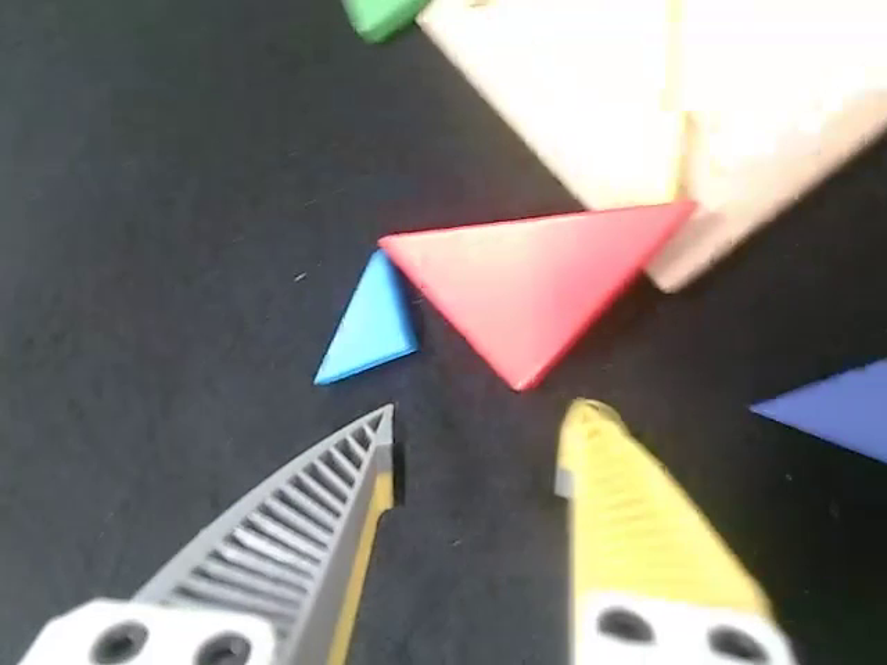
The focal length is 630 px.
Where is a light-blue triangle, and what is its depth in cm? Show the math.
Pixel: (372, 326)
Endpoints: (344, 314), (418, 349)
Span in pixels = sqrt((418 - 344)**2 + (349 - 314)**2) = 82 px
Real span ~ 2.6 cm
Depth = focal length * real span / span in pixels = 630 * 2.6 / 82 = 20.0 cm
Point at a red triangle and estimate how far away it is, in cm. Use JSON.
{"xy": [534, 277], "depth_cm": 17.5}
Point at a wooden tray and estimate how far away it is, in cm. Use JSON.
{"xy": [596, 97], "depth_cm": 18.4}
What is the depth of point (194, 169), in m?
0.249
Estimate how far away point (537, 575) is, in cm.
18.2
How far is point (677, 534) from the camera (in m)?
0.092
